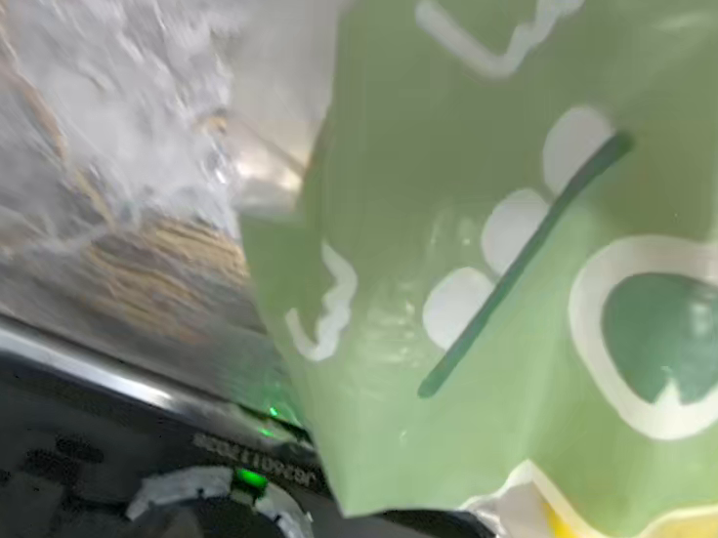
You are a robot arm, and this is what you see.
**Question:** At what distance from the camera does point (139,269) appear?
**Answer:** Approx. 9.8 inches.

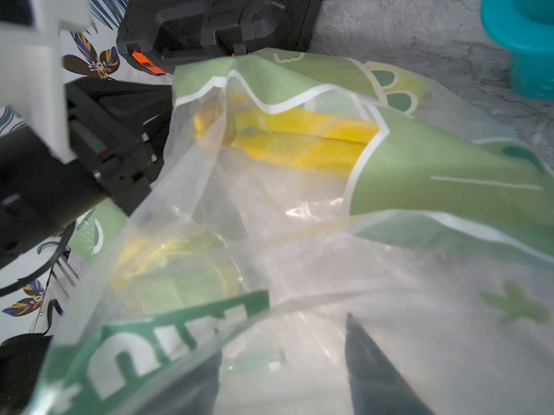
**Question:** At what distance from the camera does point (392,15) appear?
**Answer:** Approx. 9.9 inches.

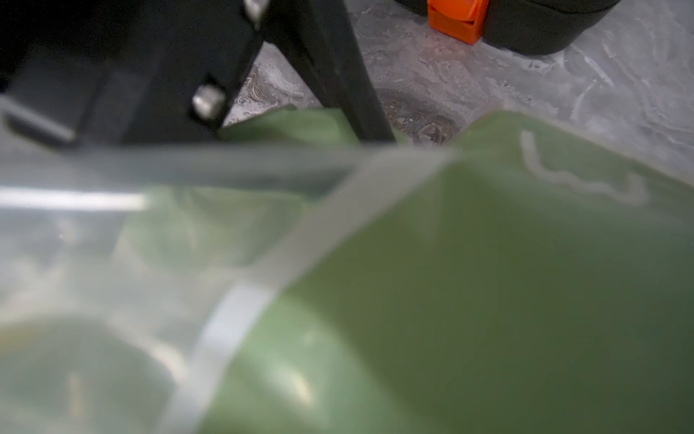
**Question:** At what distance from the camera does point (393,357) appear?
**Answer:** Approx. 2.4 inches.

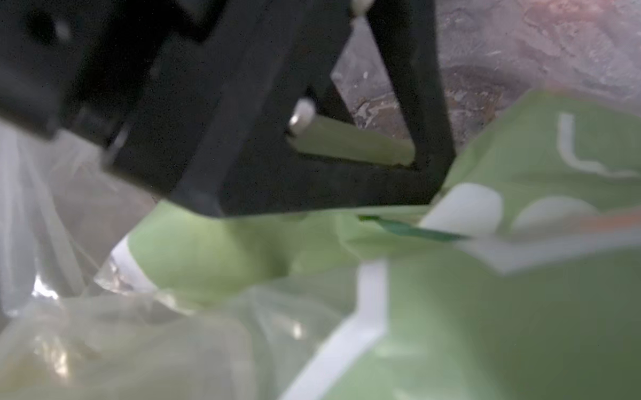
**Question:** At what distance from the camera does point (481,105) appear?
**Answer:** Approx. 6.8 inches.

